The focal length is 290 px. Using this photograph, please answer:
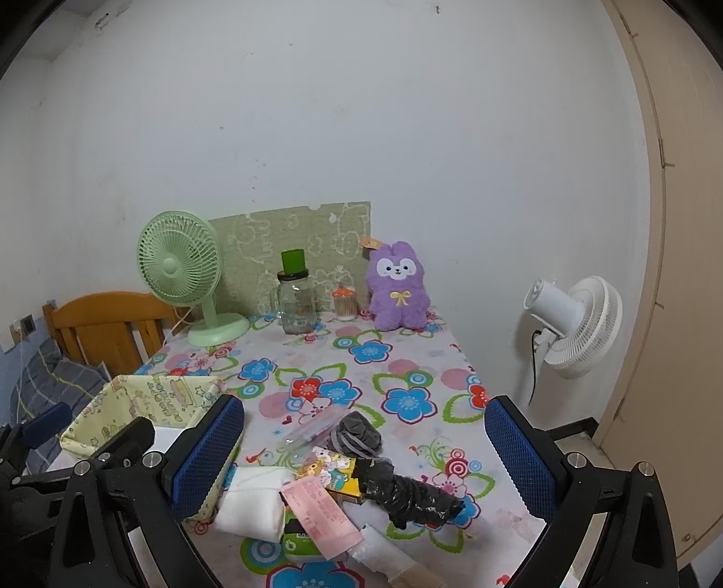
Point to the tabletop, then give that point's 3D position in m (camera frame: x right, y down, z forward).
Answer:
(413, 368), at (0.090, 0.128, 0.482)

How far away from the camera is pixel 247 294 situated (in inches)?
30.14

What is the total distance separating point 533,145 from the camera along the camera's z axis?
2.089ft

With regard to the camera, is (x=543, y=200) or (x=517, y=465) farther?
(x=543, y=200)

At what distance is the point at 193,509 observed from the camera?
0.190 ft

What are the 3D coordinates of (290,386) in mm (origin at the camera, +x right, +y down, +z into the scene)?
(-118, 151, 451)

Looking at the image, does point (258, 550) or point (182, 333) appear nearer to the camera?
point (258, 550)

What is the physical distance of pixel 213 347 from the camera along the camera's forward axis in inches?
23.56

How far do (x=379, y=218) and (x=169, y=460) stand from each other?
0.699 metres

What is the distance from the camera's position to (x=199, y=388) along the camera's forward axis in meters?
0.307

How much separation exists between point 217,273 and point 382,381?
0.399 metres

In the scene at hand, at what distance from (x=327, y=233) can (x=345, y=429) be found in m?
0.529

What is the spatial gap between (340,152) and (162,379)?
0.617 m

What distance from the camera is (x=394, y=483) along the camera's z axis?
0.218 meters

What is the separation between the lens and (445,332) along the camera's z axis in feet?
1.995

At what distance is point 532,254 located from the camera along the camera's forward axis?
0.734 meters

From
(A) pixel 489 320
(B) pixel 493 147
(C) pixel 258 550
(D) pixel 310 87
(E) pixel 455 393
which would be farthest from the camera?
(A) pixel 489 320

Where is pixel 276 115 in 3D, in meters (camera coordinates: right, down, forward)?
(-0.217, -0.462, 0.621)
